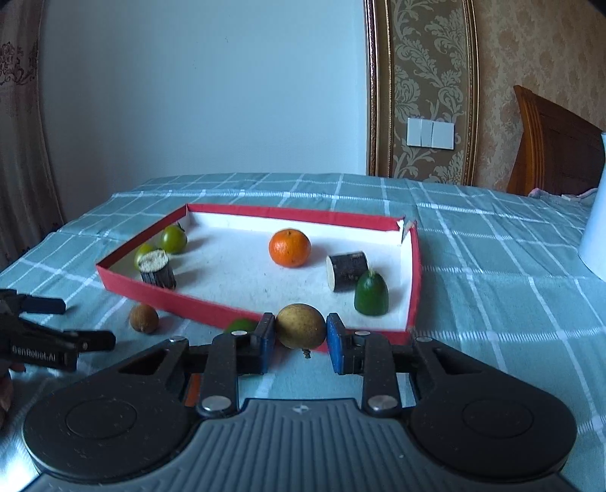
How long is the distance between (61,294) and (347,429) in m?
0.373

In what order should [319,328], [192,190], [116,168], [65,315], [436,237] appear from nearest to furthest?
[319,328] → [65,315] → [436,237] → [192,190] → [116,168]

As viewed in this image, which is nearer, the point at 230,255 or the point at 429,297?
the point at 429,297

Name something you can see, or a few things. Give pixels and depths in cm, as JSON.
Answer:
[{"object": "round tan-brown fruit", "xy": [301, 326], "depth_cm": 13.2}]

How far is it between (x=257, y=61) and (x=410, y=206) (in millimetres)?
654

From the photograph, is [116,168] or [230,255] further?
[116,168]

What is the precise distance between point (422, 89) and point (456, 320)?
770 mm

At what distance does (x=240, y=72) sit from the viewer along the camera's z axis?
2.400 feet

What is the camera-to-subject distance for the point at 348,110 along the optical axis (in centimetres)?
80.2

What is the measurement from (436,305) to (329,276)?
10.5cm

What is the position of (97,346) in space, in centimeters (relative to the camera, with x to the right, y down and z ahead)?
(-15.9, 7.4, 17.2)

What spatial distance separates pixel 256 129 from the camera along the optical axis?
0.825 metres

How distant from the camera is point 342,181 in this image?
58.1cm

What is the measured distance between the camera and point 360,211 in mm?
437

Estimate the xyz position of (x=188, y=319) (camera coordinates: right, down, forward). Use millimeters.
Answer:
(-97, 58, 228)

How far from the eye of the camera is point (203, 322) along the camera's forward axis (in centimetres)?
22.1

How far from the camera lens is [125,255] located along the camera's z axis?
29.4 centimetres

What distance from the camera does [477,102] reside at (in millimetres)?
710
